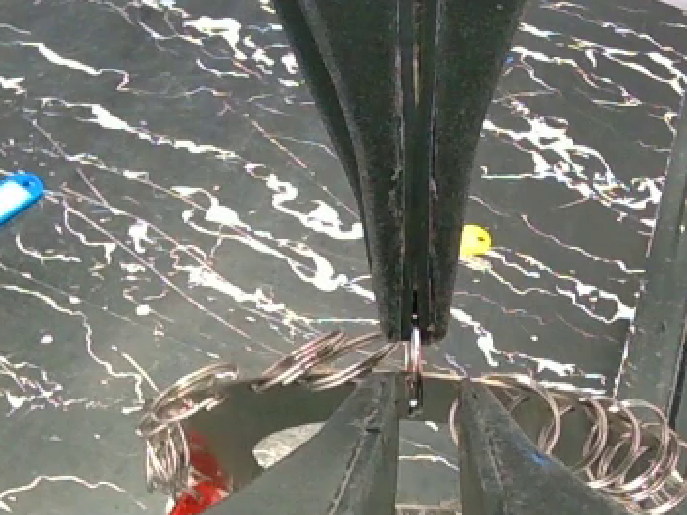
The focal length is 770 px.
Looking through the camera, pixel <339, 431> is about 10.9cm away.
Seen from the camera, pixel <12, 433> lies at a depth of 37.6cm.
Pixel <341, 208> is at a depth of 48.8cm.
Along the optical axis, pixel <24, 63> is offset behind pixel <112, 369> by 14.4cm.
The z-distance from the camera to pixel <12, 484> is 36.1cm.
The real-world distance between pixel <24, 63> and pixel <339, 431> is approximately 51.0cm.
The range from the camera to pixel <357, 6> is 10.6cm.
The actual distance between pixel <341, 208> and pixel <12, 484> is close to 23.7cm.
